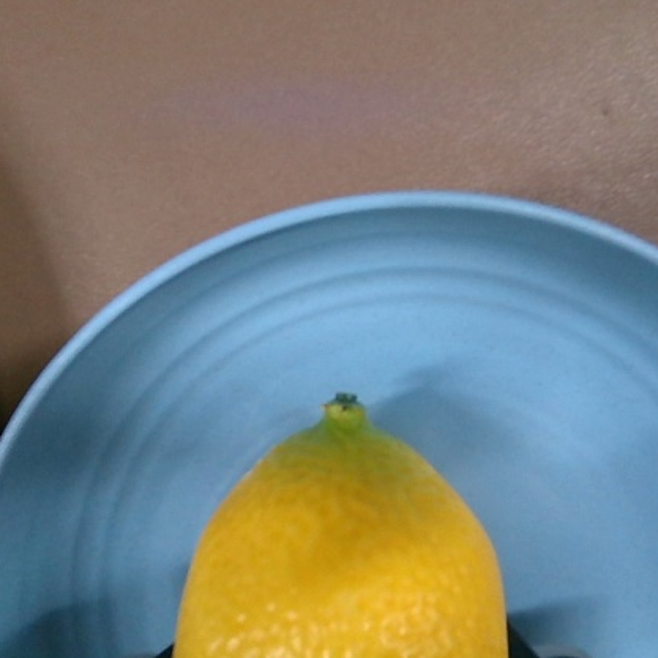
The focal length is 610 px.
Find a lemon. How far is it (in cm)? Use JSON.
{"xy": [341, 631], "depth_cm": 8.9}
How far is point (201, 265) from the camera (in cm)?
11.7
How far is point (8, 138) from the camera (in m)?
0.137
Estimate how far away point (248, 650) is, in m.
0.089
